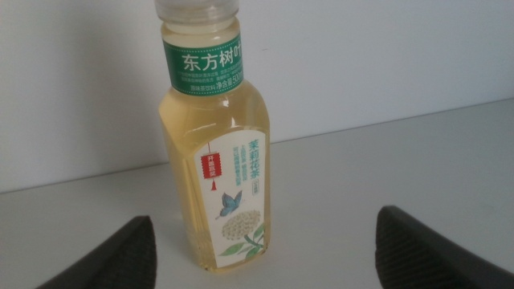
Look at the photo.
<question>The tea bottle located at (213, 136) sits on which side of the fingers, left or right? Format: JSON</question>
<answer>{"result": "left"}</answer>
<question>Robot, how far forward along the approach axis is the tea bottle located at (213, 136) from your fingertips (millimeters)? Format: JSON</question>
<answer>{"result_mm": 84}</answer>
